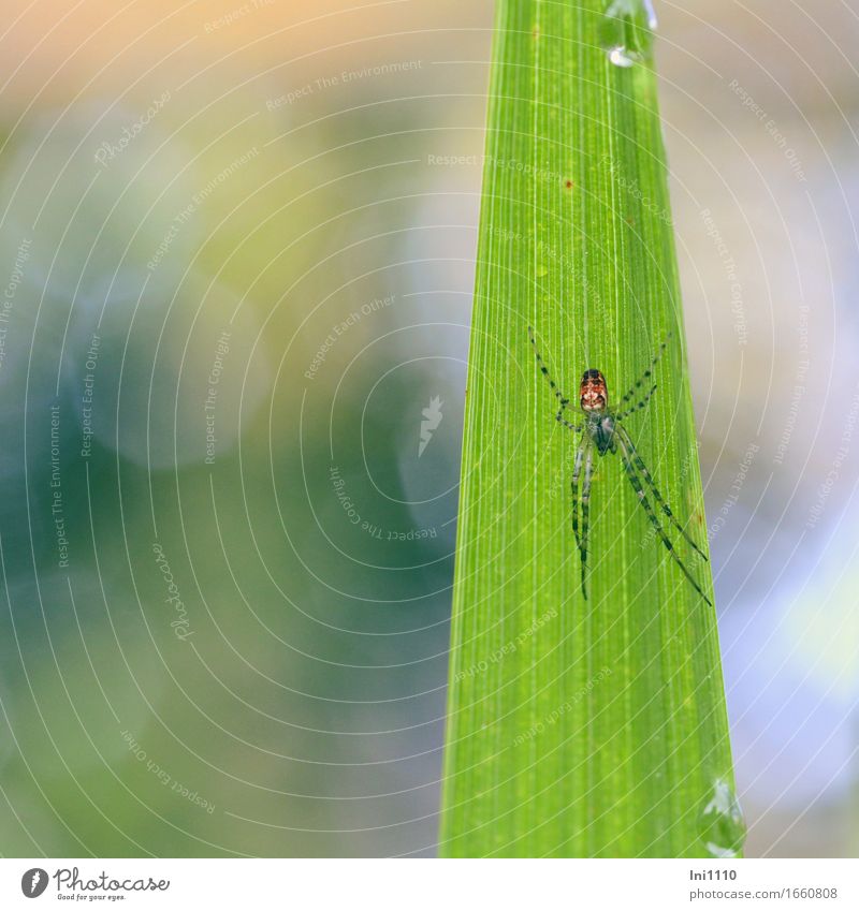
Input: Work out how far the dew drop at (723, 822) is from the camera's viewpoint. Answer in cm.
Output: 6.1 cm
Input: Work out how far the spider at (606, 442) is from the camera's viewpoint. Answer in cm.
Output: 6.4 cm
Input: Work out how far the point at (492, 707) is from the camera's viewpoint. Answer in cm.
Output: 5.9 cm
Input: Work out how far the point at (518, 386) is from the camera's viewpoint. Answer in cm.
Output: 6.3 cm
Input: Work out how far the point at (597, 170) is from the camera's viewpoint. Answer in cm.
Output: 6.5 cm
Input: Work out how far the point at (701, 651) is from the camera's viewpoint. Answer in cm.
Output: 6.1 cm
